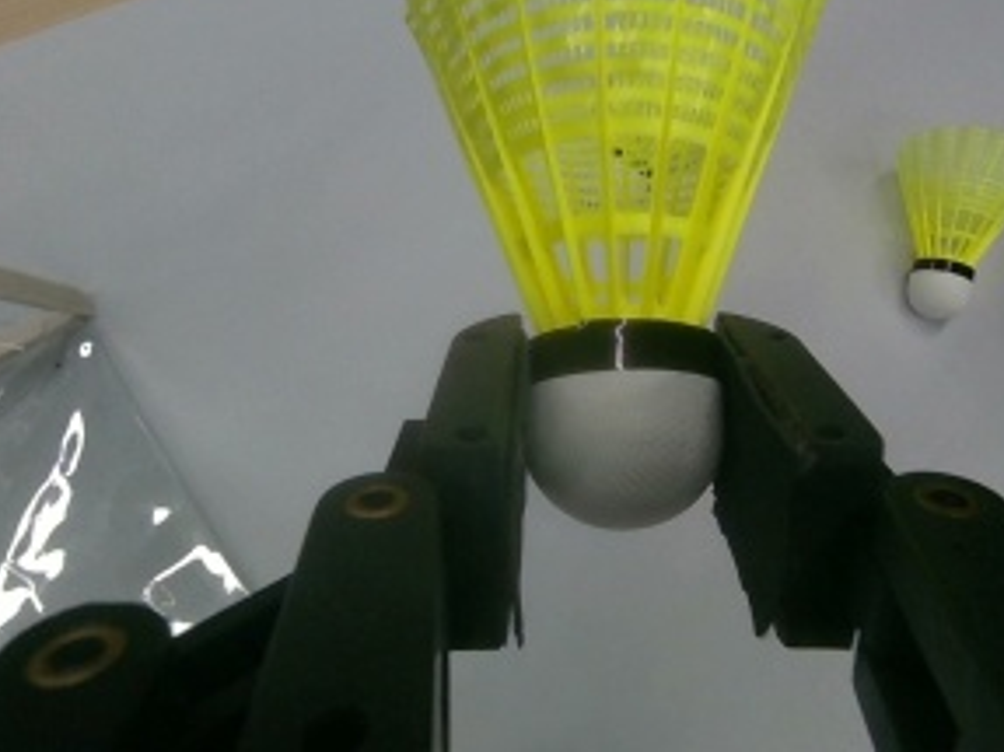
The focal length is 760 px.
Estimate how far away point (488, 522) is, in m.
0.07
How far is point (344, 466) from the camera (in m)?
0.27
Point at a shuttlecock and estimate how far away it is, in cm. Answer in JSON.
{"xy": [970, 169], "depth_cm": 33.4}
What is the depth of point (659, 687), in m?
0.27
